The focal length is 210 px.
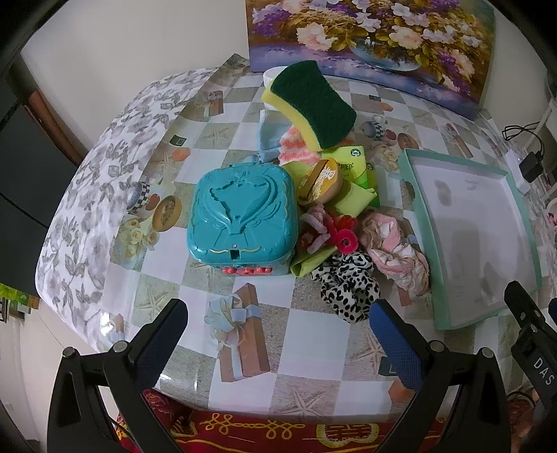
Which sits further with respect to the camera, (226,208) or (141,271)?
(141,271)

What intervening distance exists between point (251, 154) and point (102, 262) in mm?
271

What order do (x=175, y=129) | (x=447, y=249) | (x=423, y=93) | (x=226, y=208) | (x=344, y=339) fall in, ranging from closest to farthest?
1. (x=226, y=208)
2. (x=344, y=339)
3. (x=447, y=249)
4. (x=175, y=129)
5. (x=423, y=93)

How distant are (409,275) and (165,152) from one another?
1.187 ft

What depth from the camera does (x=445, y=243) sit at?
20.4 centimetres

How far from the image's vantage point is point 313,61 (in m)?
0.167

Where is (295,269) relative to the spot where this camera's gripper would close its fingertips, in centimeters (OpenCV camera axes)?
(1.7, -0.7, 6.4)

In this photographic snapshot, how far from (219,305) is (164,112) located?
424 mm

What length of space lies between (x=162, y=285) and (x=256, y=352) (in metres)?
0.129

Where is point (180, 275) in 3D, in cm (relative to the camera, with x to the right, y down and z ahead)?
(-10.8, 4.0, 21.9)

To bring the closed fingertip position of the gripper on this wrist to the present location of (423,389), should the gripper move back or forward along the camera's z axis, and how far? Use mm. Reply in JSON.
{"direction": "back", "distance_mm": 89}

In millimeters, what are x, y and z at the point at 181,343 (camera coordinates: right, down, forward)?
(-102, 110, 190)

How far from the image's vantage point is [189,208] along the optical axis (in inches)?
9.85

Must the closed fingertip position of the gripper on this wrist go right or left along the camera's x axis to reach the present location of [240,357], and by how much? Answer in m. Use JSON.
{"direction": "left", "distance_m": 0.035}

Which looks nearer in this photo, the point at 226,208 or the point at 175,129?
the point at 226,208

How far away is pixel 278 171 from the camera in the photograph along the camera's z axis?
156mm

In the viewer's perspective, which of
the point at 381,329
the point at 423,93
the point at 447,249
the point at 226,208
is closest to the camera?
the point at 381,329

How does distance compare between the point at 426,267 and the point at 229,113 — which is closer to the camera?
the point at 426,267

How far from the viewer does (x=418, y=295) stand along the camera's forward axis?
19.0cm

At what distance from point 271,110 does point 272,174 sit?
4.45 inches

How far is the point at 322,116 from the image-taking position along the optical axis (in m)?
0.186

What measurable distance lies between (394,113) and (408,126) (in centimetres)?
3.9

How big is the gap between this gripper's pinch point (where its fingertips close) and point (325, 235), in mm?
64

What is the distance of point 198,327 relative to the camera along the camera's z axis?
197 millimetres

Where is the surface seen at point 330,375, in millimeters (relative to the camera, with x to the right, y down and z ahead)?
(50, 128, 167)

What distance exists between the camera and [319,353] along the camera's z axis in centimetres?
17.7

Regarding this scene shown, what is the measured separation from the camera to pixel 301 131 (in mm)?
203
